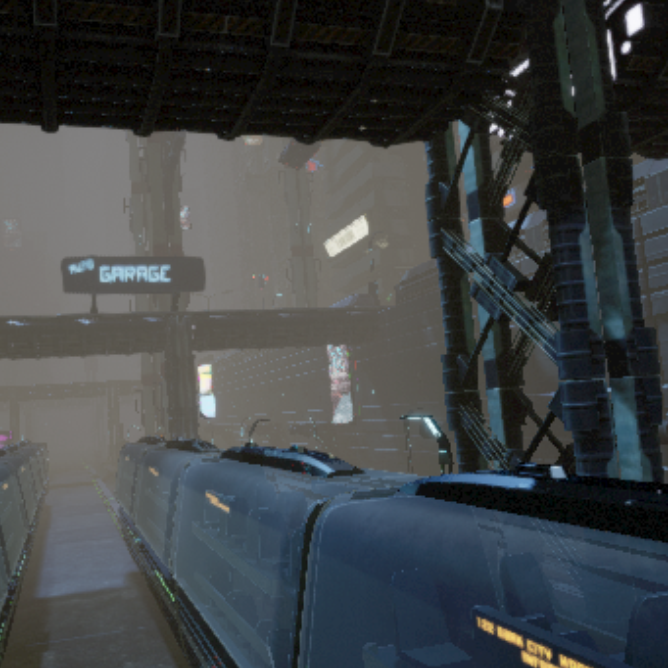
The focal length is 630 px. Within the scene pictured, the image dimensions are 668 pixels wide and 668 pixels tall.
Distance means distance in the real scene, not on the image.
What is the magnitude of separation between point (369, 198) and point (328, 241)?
9.21 m

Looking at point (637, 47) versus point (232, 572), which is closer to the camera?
point (637, 47)

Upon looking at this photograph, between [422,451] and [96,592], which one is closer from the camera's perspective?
[96,592]

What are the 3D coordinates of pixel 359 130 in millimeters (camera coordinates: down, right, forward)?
(-3171, 299, 10198)

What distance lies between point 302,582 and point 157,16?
6709 millimetres

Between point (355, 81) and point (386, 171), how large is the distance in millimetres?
60104

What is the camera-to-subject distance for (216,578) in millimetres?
13312

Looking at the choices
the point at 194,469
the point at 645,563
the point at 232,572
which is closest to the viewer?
the point at 645,563

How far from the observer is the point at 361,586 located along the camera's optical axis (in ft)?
23.6

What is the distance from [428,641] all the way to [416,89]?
279 inches

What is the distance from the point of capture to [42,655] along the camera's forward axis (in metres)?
17.8

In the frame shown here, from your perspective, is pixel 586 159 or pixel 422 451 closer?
pixel 586 159

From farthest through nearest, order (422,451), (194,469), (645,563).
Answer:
(422,451) → (194,469) → (645,563)

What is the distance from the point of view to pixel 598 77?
31.4 feet

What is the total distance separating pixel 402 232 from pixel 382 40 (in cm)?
5937

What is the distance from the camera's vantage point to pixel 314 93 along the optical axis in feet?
28.3

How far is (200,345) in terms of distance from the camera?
122 ft

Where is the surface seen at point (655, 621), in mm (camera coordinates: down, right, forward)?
(2233, 2404, 5230)

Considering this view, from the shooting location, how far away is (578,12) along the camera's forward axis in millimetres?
9702

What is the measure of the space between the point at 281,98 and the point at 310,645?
6992 mm

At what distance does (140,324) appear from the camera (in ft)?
114

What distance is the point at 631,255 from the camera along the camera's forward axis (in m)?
9.38

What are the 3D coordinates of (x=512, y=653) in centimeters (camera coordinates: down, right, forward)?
(197, 105, 401)
